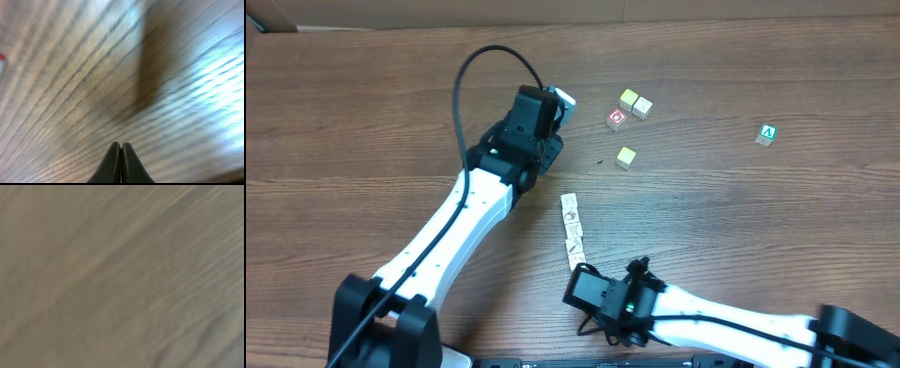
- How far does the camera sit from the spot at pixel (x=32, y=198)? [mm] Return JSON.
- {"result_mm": 403}
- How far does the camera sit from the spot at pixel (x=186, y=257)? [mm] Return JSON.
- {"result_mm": 286}
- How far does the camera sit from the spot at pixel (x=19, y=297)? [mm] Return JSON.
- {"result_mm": 380}
